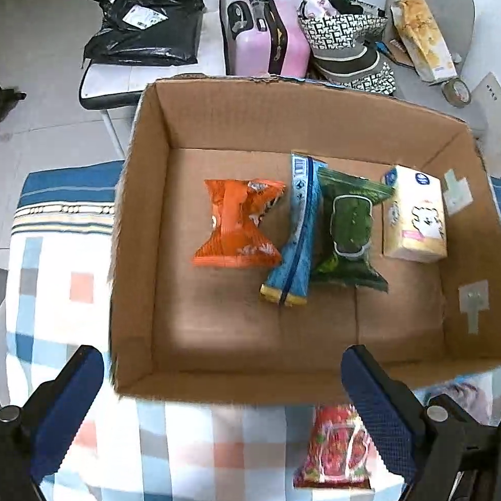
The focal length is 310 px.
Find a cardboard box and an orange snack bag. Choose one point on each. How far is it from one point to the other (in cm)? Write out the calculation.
Cardboard box: at (194, 334), depth ≈ 27.9 cm
Orange snack bag: at (236, 242), depth ≈ 26.1 cm
Difference in the image plane ≈ 9.1 cm
Depth difference = 27.9 - 26.1 = 1.8 cm
Total distance = sqrt(difference in the image plane^2 + depth difference^2) = sqrt(9.1^2 + 1.8^2) = 9.3 cm
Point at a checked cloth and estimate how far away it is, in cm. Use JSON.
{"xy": [151, 479], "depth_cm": 24.1}
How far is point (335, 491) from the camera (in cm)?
23.8
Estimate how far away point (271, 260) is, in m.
0.267
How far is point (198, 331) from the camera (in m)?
0.280
